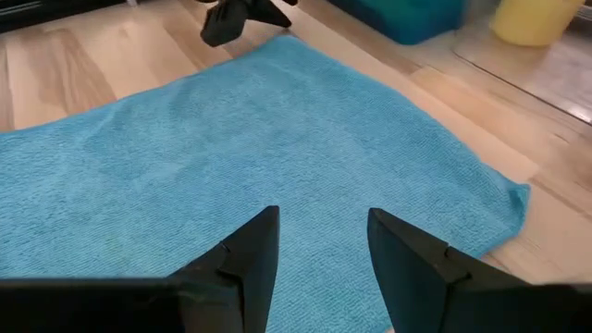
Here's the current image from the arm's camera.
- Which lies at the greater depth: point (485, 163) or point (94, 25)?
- point (94, 25)
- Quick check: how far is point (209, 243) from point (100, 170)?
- 12.0 centimeters
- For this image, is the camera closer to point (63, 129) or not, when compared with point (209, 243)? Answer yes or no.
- no
